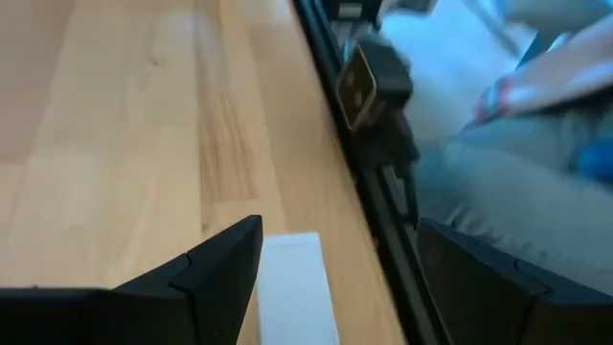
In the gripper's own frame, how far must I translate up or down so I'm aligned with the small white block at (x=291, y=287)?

4.5 cm down

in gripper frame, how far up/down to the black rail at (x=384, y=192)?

2.4 cm down

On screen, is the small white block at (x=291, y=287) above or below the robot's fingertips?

Below

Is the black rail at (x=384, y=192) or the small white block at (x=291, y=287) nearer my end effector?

The small white block

